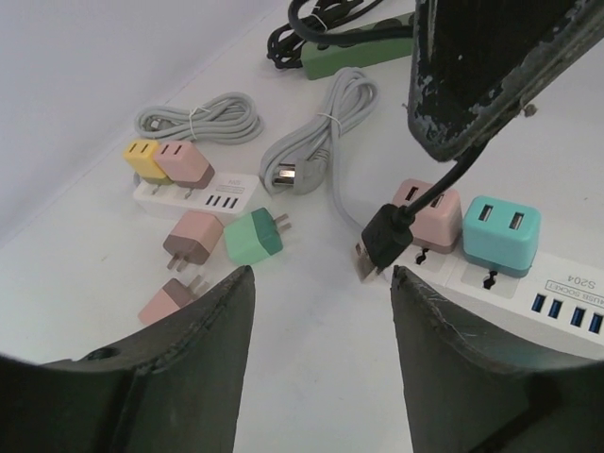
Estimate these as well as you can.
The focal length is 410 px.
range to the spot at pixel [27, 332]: 436 millimetres
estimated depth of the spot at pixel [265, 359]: 321 millimetres
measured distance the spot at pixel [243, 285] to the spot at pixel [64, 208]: 520 millimetres
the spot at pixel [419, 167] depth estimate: 376 millimetres
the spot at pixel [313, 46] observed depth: 515 millimetres
